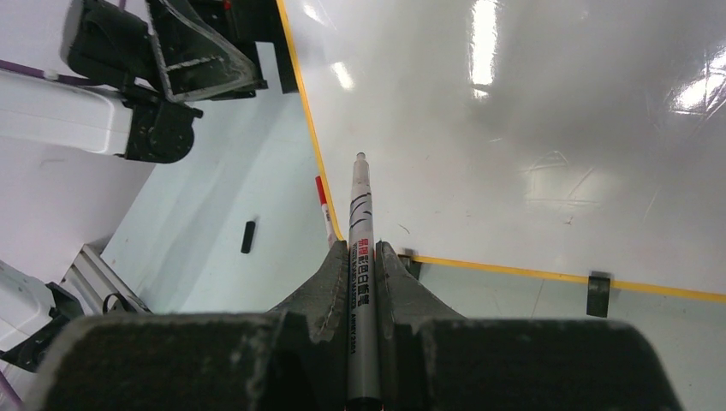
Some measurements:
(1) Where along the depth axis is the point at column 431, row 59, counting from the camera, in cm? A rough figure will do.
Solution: 26cm
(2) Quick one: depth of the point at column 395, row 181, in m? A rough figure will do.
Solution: 0.32m
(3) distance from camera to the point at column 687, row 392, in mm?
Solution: 237mm
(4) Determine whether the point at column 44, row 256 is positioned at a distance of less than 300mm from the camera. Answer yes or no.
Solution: No
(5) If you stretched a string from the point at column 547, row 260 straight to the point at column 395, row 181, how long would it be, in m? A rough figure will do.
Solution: 0.14m
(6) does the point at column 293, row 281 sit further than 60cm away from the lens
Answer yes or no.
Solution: No
